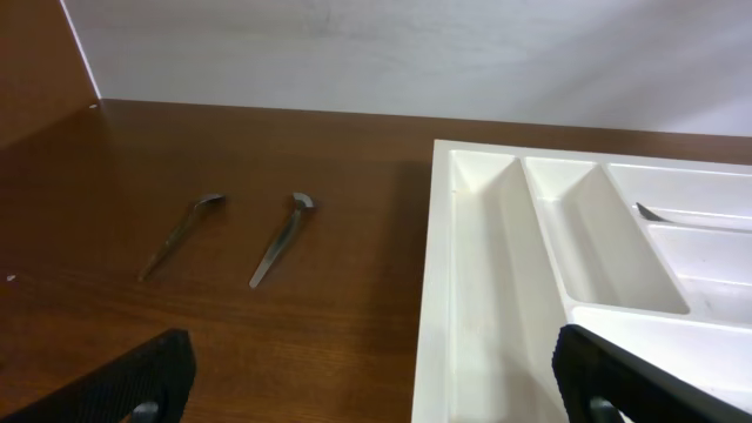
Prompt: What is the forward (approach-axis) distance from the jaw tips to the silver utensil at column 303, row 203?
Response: ~30.3cm

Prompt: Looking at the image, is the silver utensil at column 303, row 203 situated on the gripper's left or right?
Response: left

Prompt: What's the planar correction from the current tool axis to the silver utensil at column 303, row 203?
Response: left 8.0cm, down 10.1cm

